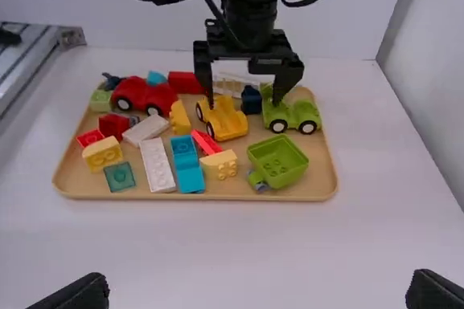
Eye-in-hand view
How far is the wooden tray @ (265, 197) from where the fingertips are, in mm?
321 millimeters
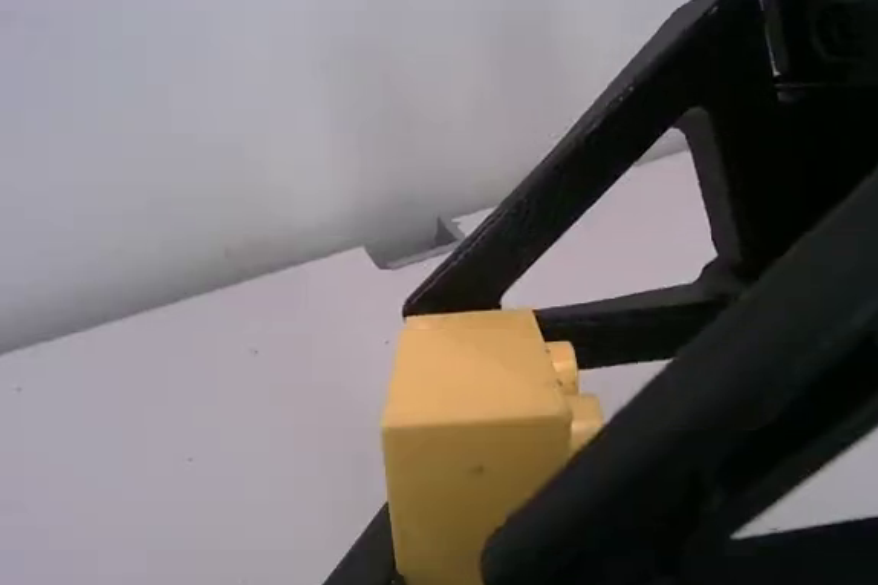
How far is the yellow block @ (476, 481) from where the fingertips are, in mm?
32 millimeters
